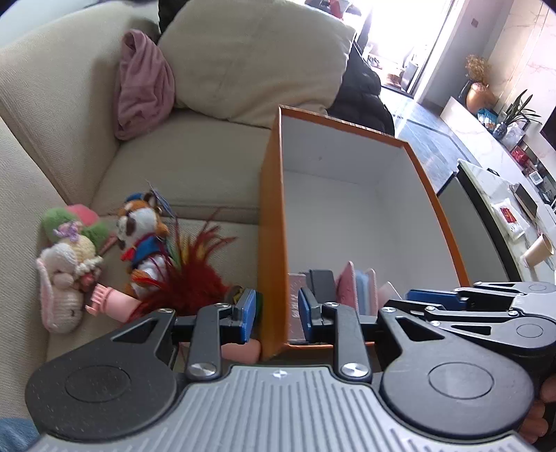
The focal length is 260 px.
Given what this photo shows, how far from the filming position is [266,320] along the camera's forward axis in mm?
232

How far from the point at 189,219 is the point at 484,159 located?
2.549 metres

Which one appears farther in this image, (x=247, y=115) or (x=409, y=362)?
(x=247, y=115)

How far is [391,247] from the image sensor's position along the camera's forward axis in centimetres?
38.1

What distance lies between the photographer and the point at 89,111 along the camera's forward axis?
0.318 metres

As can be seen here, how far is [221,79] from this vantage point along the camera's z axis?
0.436 meters

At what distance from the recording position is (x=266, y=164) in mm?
344

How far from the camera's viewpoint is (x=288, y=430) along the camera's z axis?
0.041m

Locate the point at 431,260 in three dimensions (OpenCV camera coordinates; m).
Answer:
(0.199, 0.036, 0.296)

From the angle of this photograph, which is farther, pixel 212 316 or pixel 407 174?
pixel 407 174

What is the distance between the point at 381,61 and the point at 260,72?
3.082 meters

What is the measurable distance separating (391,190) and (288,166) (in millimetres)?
178

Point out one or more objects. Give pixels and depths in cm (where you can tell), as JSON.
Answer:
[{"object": "crocheted doll", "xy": [66, 264], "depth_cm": 19.9}, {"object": "pink cloth", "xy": [142, 87], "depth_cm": 36.9}, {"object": "paper cup", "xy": [536, 249]}, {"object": "cushion", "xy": [256, 59], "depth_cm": 44.1}, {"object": "orange box", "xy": [271, 222]}]

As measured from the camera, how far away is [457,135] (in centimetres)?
208.9

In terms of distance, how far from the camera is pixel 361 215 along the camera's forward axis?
15.95 inches

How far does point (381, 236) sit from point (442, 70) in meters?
2.867

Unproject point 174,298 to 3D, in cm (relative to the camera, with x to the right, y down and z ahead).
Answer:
(-10.0, 6.2, 22.7)

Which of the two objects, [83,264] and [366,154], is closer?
[83,264]
